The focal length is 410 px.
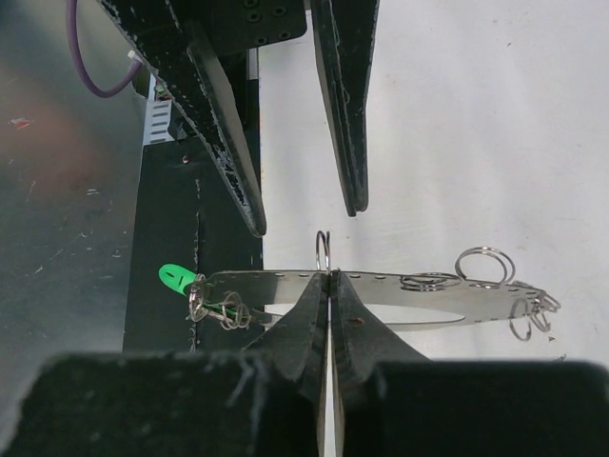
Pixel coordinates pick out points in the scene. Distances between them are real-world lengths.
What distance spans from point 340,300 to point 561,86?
405mm

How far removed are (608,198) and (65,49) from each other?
0.62 metres

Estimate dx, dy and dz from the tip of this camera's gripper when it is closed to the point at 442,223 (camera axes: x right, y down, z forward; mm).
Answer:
(114, -24, 211)

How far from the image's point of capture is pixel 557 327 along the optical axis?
1.023 ft

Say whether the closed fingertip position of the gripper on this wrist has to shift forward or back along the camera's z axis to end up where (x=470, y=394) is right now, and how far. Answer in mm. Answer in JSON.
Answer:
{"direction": "back", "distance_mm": 119}

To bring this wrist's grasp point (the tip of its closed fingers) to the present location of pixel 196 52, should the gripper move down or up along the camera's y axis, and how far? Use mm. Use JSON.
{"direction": "up", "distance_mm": 70}

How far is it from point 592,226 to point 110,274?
436 mm

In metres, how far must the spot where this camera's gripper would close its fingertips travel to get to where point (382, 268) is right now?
0.21

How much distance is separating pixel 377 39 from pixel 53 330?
0.43 meters

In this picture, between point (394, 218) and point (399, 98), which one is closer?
point (394, 218)

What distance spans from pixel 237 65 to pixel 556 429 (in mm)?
487

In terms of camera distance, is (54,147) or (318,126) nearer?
(318,126)

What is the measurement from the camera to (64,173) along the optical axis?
0.45 meters

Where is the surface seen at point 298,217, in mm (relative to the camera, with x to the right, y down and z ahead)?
(-5, -10, 386)

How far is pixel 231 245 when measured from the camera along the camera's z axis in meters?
0.39

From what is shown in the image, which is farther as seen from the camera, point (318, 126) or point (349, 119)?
point (318, 126)

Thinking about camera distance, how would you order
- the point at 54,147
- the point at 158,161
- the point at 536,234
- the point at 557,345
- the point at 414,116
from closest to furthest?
1. the point at 557,345
2. the point at 536,234
3. the point at 414,116
4. the point at 158,161
5. the point at 54,147

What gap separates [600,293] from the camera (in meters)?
0.32

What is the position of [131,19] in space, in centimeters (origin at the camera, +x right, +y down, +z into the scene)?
(-4.6, -5.6, 11.4)

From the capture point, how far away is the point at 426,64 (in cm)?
42.5

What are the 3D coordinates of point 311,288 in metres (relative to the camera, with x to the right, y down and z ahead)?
(0.002, 0.018, 0.124)

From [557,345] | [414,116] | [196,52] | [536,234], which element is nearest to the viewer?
[196,52]

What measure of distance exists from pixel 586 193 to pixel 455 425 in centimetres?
40.1

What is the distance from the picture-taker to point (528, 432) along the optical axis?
0.093 ft

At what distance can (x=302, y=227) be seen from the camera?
381mm

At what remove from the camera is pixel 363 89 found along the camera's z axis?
0.13 m

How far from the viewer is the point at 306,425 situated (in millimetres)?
53
